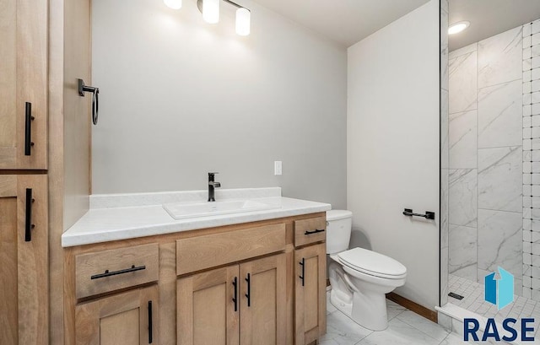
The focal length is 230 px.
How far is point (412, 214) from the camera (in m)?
1.803
